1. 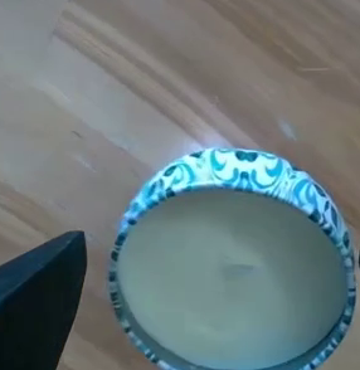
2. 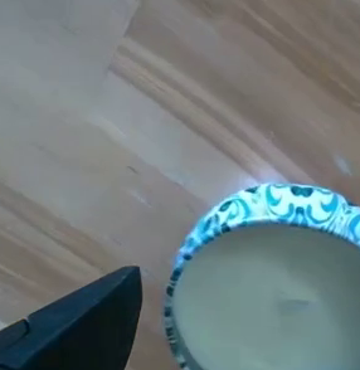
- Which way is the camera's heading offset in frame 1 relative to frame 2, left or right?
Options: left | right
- right
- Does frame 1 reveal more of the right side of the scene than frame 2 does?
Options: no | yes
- yes
